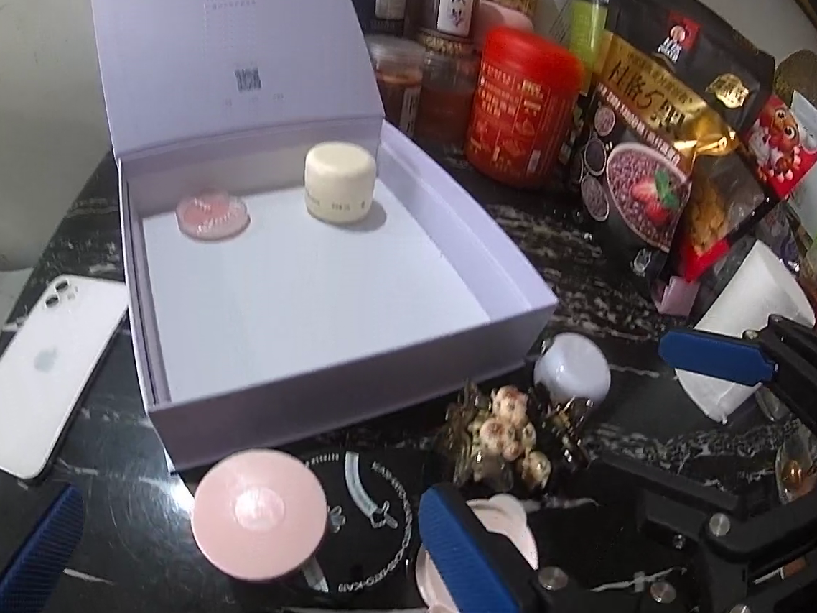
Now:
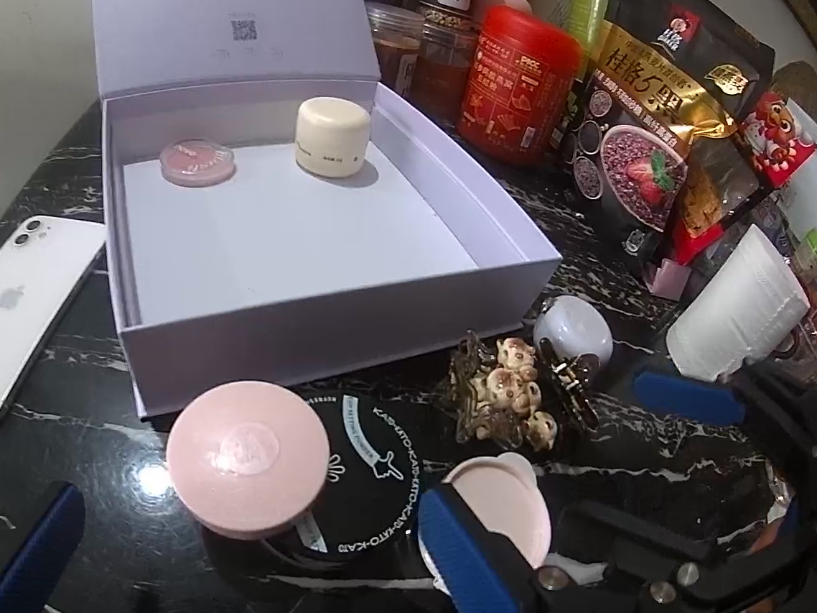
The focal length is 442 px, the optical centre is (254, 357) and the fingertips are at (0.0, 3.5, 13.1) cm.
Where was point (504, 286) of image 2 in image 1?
[504, 334]
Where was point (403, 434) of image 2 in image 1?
[399, 486]
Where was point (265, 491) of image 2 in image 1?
[273, 545]
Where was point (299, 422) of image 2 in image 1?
[302, 487]
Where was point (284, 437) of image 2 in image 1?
[289, 500]
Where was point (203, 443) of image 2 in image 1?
[221, 506]
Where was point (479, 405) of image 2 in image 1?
[473, 453]
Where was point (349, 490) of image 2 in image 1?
[348, 539]
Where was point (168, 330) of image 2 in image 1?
[190, 407]
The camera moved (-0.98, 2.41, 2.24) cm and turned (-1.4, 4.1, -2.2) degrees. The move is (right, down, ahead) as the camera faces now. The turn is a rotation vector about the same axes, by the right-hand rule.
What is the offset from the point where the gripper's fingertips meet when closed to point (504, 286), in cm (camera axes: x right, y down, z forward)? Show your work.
Match in image 1: (504, 334)
Lens distortion: too large to triangulate
Depth by eye ≈ 19.4 cm
Right of the camera ≈ 12.5 cm
Down from the camera ≈ -3.5 cm
Offset = (right, down, depth) - fingertips = (12.5, -3.5, 19.4) - (0.0, 3.5, 13.1) = (12.5, -7.0, 6.3) cm
Between the fingers? no
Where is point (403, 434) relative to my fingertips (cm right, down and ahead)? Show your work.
Match in image 1: (399, 486)
Lens distortion: small
With the camera's turn undone = (399, 486) rotated by (1.4, -4.1, 2.2) degrees = (359, 477)
Shift in x = 359 - 403 = -44 px
Pixels from centre = 359 - 254 = 105 px
Depth = (focal length · move right - pixels from centre · move ahead) / shift = (442 · (-0.98) - 105 · 2.24) / (-44) = (-433.16 - 235.2) / (-44) = -668.36 / (-44) = 15.2 cm
Right of the camera ≈ 5.4 cm
Down from the camera ≈ 2.8 cm
Offset = (right, down, depth) - fingertips = (5.4, 2.8, 15.2) - (0.0, 3.5, 13.1) = (5.4, -0.7, 2.1) cm
Between the fingers? no
